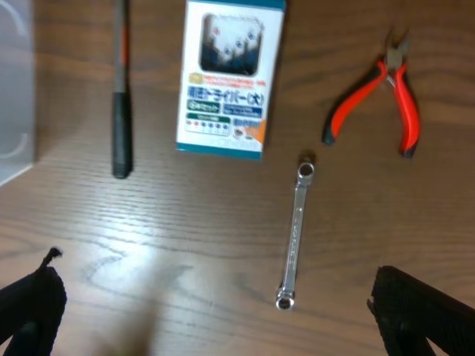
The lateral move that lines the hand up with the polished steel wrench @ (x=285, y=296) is 2.9in right.
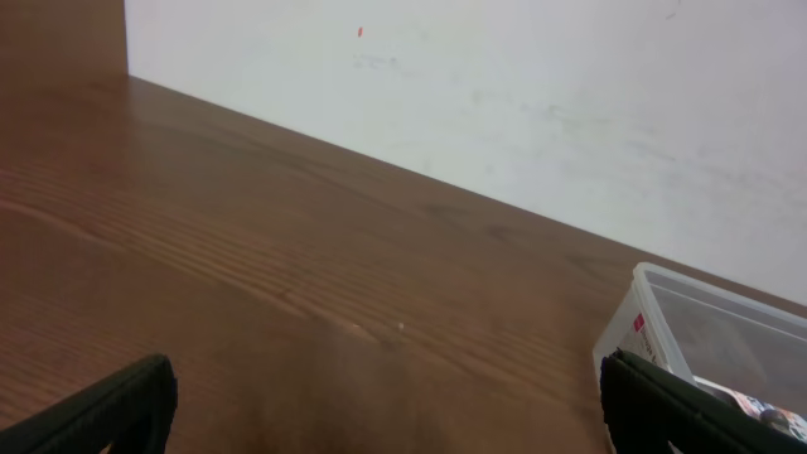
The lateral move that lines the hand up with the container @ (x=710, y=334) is 10.9in right.
